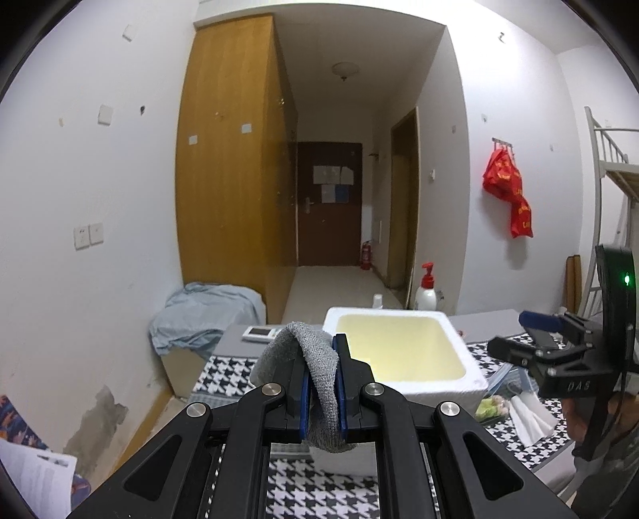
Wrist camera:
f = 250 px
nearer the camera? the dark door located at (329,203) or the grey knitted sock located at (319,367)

The grey knitted sock

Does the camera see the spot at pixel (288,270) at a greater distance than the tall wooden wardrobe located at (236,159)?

Yes

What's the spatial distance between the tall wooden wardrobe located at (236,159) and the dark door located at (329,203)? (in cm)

About 267 centimetres

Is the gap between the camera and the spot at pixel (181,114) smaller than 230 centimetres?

Yes

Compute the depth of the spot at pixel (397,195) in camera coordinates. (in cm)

About 272 centimetres

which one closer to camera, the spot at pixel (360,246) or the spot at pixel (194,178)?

The spot at pixel (194,178)

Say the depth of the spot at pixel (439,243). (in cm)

About 172 centimetres

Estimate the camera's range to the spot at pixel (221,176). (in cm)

About 131 centimetres

